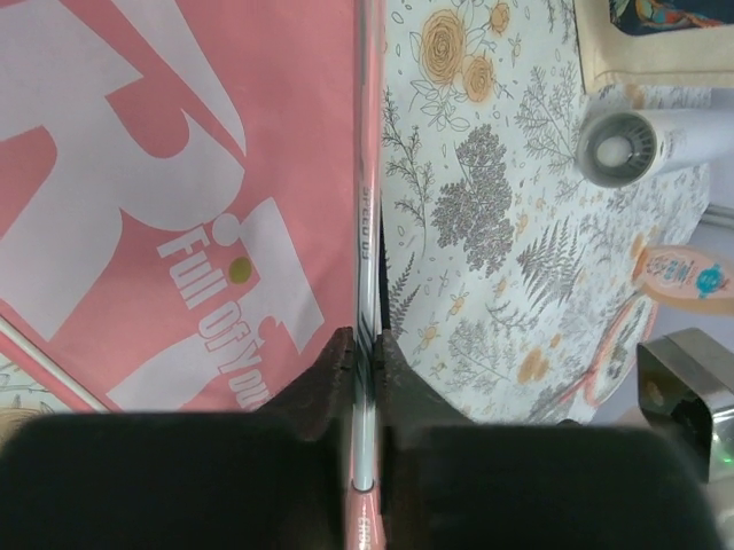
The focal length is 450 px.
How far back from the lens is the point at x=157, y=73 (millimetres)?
Roughly 143 mm
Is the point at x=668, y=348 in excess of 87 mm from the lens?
Yes
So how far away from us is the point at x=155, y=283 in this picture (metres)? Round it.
Roughly 0.16 m
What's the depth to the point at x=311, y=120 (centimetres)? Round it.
Roughly 20 cm
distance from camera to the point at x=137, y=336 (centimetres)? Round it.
Roughly 17 cm
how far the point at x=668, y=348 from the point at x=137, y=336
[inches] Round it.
Roughly 8 in
